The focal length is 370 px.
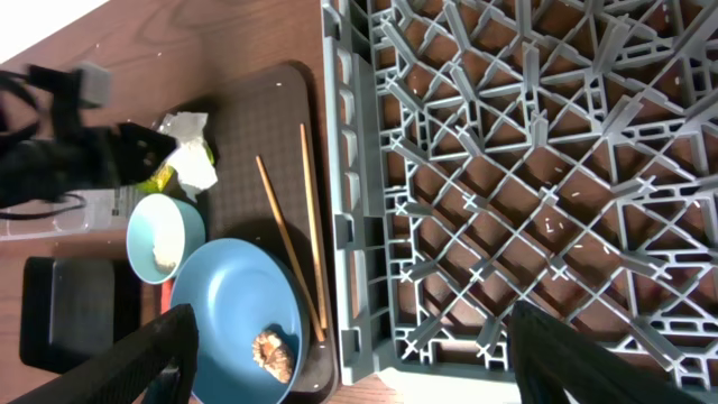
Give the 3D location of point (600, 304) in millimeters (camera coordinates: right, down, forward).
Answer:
(202, 86, 297)

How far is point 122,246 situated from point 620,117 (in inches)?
26.30

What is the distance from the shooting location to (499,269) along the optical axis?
13.05 inches

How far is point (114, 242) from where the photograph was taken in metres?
0.60

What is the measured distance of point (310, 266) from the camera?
16.75 inches

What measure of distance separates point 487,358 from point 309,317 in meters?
0.19

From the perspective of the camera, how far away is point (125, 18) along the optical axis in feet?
2.07

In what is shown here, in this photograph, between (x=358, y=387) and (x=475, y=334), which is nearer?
(x=475, y=334)

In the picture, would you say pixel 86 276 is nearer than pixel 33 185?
No

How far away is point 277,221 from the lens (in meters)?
0.45

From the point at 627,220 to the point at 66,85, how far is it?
52.7cm

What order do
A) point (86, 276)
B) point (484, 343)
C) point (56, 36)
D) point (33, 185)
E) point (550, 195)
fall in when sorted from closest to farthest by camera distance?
point (550, 195)
point (484, 343)
point (33, 185)
point (86, 276)
point (56, 36)

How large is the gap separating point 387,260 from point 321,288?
90mm

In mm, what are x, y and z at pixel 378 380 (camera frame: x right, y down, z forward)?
(25, 192, 385)

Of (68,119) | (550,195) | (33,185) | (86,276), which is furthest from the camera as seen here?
(86,276)

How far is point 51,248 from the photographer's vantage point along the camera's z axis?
0.69m

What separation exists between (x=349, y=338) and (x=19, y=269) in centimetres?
80.0

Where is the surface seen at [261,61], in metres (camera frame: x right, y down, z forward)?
(-0.124, -0.185, 0.483)

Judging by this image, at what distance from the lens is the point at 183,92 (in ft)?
1.80

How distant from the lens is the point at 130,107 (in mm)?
604

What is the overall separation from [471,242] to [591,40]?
0.20 metres

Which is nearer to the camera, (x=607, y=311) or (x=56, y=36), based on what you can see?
(x=607, y=311)

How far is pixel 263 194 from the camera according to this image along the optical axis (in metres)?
0.46
